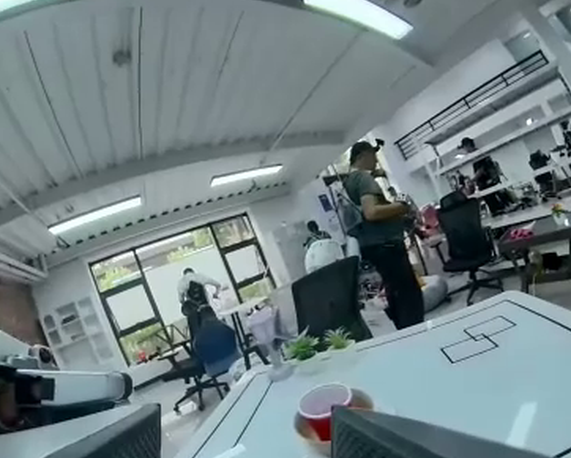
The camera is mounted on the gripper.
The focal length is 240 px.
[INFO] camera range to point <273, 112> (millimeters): 3095
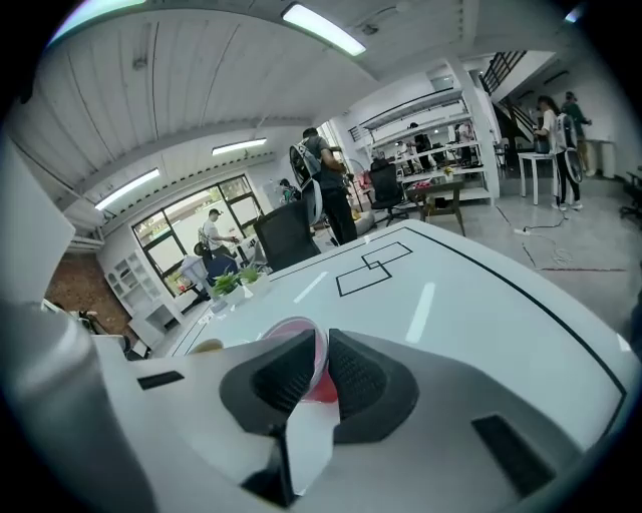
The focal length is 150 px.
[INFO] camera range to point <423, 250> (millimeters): 262
